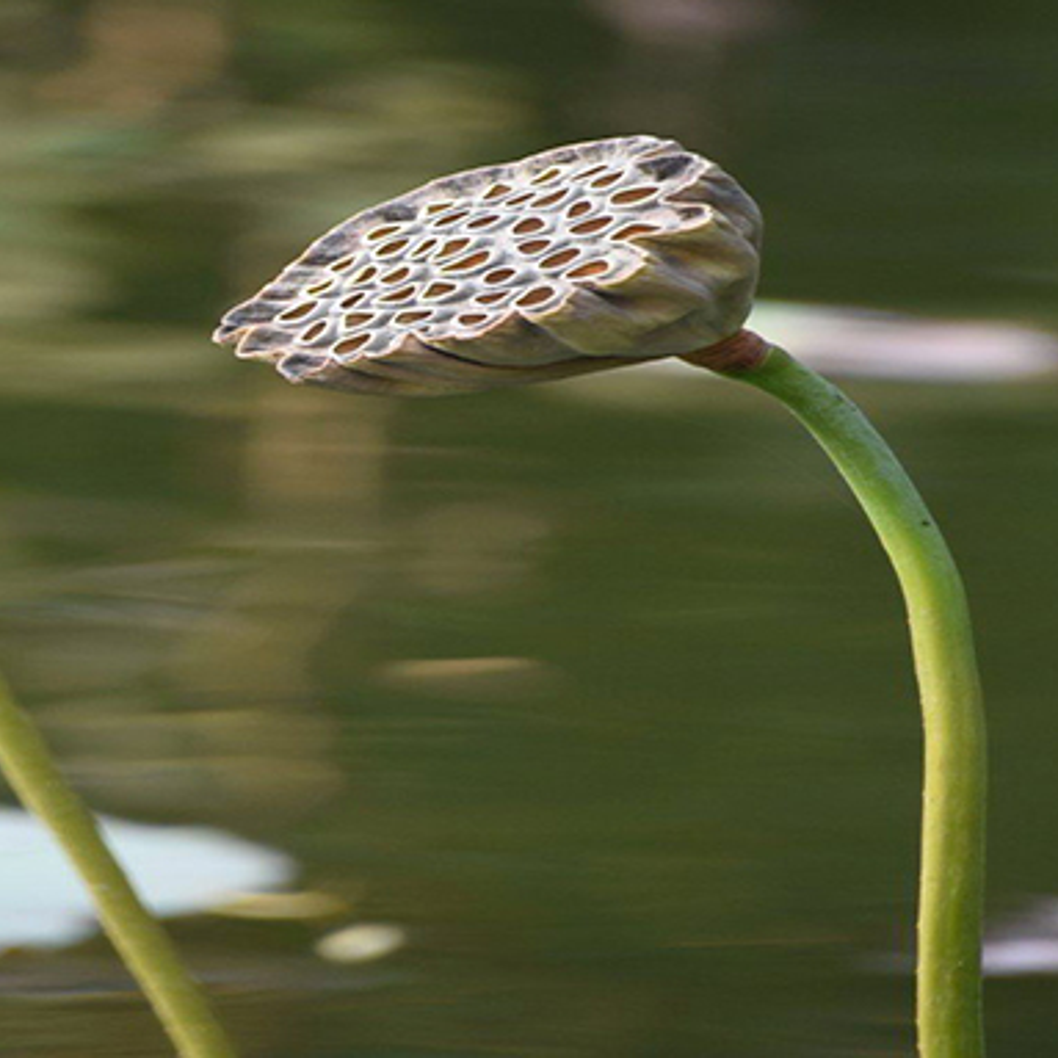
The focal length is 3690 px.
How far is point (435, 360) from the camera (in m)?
0.70
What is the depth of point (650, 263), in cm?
68.4
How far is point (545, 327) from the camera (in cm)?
68.5
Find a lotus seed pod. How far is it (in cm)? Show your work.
Position in the image: (517, 274)
Edges: (219, 335), (755, 225)
Size in the image = sqrt((755 - 219)^2 + (335 - 225)^2) = 547 px
Actual size ≈ 10.5 cm
Depth = focal length * actual size / size in the image = 3690 * 10.5 / 547 = 70.8 cm
